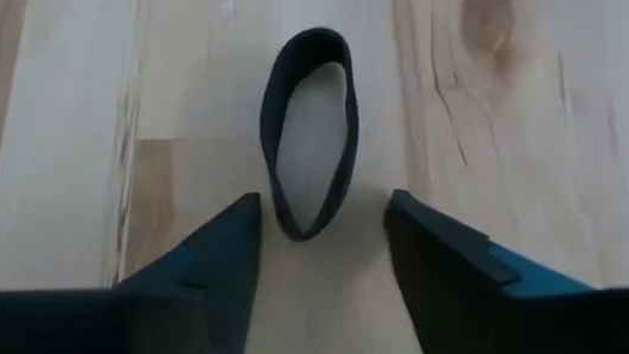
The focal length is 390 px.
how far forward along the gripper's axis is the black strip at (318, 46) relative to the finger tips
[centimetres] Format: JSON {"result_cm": 2.4}
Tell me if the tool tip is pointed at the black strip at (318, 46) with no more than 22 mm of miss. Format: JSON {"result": false}
